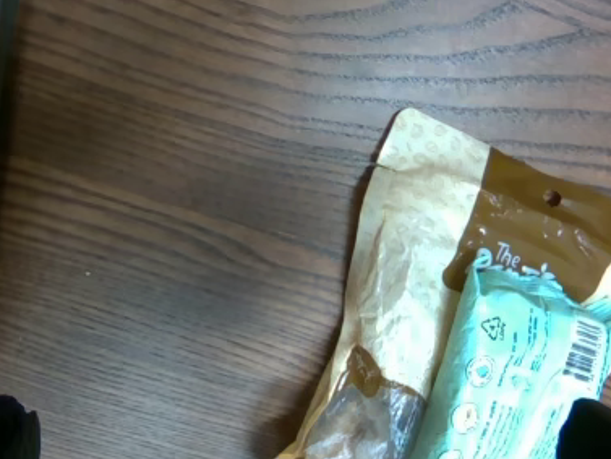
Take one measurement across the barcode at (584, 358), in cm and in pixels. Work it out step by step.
Actual size ≈ 2.3 cm
Endpoints: (579, 379), (593, 324)
Apparent size = √((593 - 579)² + (379 - 324)²) = 57 px
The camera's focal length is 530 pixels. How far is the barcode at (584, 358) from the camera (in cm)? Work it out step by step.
Distance = focal length · actual size / apparent size = 530 · 2.3 / 57 = 21.4 cm
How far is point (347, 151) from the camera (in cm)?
22.6
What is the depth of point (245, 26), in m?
0.213
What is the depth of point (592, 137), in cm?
22.6
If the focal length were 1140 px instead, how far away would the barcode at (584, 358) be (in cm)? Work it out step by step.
Distance = focal length · actual size / apparent size = 1140 · 2.3 / 57 = 46.0 cm
